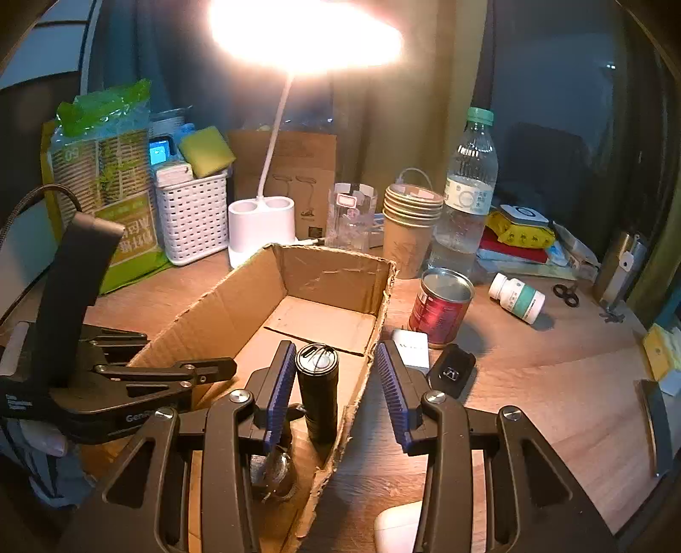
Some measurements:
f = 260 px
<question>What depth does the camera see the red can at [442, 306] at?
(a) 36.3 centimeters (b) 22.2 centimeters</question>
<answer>b</answer>
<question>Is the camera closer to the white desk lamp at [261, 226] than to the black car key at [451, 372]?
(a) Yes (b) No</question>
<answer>b</answer>
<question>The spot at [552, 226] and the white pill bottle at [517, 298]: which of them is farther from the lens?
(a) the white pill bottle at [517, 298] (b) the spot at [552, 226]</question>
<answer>b</answer>
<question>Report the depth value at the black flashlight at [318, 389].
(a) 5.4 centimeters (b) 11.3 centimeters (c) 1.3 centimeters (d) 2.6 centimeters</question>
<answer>b</answer>
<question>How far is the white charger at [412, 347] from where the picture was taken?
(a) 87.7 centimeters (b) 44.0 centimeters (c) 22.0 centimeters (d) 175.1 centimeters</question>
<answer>c</answer>
